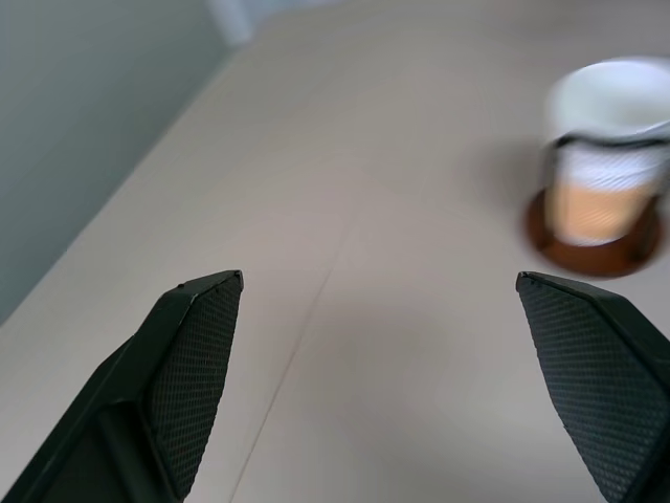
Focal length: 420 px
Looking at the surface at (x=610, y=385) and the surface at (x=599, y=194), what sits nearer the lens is the surface at (x=610, y=385).
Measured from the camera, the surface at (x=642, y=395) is 0.061 metres away.
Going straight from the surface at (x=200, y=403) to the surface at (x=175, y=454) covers 0.011 metres.
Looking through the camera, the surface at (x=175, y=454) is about 0.066 metres away.
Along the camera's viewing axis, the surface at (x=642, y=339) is 0.065 metres out.
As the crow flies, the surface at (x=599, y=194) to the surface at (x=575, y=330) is 0.246 metres.
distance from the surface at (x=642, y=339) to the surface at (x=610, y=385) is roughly 0.010 metres
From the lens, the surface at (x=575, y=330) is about 0.079 metres away.
